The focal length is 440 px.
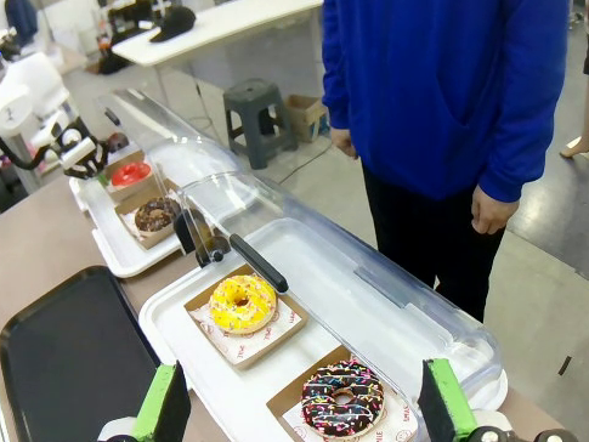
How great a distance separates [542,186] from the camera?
1.976 metres

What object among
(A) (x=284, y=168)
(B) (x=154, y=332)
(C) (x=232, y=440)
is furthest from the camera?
(A) (x=284, y=168)

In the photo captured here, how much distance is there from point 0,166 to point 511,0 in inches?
106.41

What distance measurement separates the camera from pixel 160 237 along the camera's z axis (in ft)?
2.535

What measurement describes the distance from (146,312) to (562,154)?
7.669ft

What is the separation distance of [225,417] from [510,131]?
0.547 metres

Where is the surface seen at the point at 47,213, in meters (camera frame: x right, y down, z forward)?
(-0.599, -0.022, 0.953)

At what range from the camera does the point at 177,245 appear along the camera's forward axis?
741mm

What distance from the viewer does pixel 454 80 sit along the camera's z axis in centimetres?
58.3

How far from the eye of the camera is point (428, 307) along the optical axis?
42.5 cm

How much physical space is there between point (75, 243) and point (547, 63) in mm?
901

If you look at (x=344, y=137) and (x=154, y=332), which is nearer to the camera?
(x=154, y=332)

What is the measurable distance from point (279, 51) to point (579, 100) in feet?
8.877

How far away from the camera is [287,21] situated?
1.967m

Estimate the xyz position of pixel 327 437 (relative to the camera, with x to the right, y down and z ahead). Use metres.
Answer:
(0.033, 0.239, 0.444)

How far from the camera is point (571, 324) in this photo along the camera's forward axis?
1334 millimetres

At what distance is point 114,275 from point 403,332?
1.750 feet

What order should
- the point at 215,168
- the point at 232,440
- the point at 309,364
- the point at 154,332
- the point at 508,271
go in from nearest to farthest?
the point at 232,440, the point at 309,364, the point at 154,332, the point at 215,168, the point at 508,271

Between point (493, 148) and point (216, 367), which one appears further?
point (493, 148)

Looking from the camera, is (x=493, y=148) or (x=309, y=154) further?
(x=309, y=154)

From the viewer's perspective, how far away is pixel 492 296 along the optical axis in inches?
59.46

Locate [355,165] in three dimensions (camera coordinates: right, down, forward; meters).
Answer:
(0.338, -0.311, 2.441)

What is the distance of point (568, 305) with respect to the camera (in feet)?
4.585
